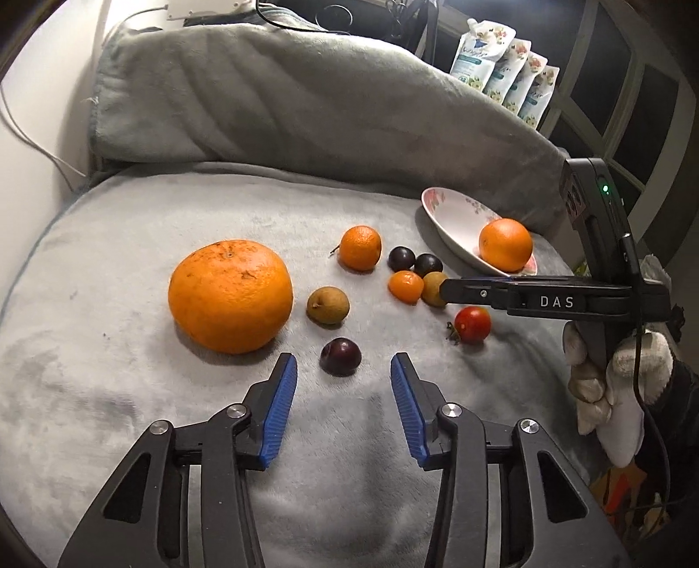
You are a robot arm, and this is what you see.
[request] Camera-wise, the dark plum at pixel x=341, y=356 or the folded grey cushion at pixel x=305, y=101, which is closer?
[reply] It looks like the dark plum is nearer.
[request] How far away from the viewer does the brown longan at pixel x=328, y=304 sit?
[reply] Roughly 16.9 centimeters from the viewpoint.
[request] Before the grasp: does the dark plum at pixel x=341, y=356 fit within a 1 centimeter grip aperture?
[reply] Nope
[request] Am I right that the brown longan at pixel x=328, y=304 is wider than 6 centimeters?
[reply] Nope
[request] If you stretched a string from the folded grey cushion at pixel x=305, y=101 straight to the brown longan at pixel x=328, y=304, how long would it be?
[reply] I'd say 22.8 centimeters.
